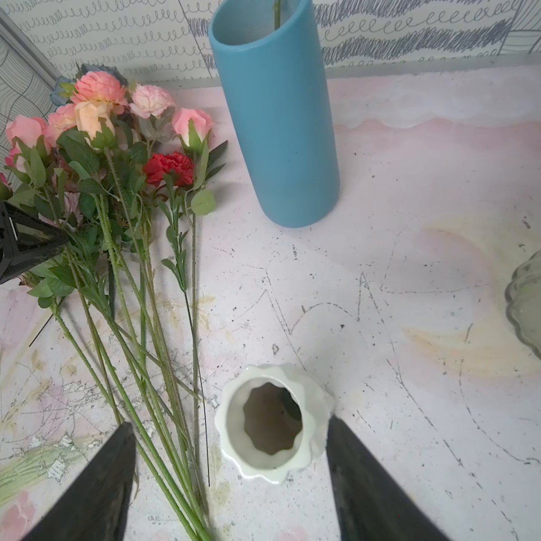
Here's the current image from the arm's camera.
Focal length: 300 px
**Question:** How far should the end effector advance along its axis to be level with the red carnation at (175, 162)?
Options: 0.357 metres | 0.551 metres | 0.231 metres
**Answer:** 0.357 metres

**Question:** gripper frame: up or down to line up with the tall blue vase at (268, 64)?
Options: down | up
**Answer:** up

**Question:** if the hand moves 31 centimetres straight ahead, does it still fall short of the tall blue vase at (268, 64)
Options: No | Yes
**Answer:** No

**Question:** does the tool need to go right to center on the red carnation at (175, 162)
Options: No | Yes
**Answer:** No

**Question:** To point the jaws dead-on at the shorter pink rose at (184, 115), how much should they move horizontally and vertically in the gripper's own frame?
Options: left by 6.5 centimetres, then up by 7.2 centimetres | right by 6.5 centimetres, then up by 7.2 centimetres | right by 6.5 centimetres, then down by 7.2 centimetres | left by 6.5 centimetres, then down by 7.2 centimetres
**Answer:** left by 6.5 centimetres, then up by 7.2 centimetres

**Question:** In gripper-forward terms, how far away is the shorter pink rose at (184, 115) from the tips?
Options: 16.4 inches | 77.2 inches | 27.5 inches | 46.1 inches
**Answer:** 16.4 inches

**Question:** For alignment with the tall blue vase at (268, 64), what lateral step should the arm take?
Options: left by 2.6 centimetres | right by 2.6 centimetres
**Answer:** right by 2.6 centimetres

